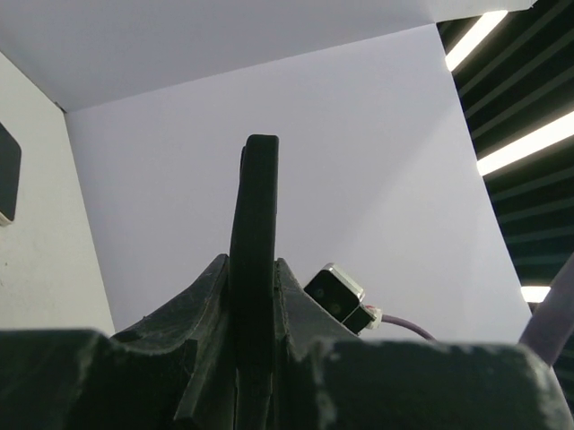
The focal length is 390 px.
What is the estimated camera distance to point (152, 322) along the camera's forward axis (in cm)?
8.2

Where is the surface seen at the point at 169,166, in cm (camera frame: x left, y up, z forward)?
(26.6, 11.0, 86.5)

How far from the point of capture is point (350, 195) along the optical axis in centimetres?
90.4

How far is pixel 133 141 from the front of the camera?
869 mm

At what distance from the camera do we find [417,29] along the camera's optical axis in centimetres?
99.8

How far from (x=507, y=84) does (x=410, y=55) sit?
136.0 centimetres

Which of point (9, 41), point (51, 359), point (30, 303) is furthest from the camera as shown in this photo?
point (9, 41)

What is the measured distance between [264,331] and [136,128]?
87.1cm

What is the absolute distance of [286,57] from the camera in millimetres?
950

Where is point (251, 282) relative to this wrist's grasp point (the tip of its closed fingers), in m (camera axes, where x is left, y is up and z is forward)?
(-0.003, 0.000, -0.040)

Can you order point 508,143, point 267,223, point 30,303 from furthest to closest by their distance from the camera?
point 508,143, point 30,303, point 267,223

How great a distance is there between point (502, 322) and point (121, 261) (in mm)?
858

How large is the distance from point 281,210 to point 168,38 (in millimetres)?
419

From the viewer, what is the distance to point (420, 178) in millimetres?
939

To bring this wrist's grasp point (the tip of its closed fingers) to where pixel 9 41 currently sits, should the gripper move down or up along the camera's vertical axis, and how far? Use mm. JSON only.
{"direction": "up", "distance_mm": 311}

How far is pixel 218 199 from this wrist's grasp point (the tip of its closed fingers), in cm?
72.8

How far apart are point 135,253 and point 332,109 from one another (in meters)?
0.562

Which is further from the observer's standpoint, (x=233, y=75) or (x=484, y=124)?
(x=484, y=124)

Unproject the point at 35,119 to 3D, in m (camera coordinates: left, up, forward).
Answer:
(0.440, 0.167, 0.654)

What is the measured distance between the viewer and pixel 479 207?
946mm

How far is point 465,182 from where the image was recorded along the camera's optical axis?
0.954m

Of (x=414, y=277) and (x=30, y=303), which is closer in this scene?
(x=30, y=303)

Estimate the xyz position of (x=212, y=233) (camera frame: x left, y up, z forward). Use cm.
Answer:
(16.4, -4.0, 84.3)

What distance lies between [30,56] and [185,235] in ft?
1.438

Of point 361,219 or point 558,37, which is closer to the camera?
point 361,219

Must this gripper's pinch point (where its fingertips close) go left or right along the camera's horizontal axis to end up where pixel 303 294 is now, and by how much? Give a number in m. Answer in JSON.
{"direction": "right", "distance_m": 0.017}

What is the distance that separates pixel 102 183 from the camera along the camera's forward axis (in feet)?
2.750
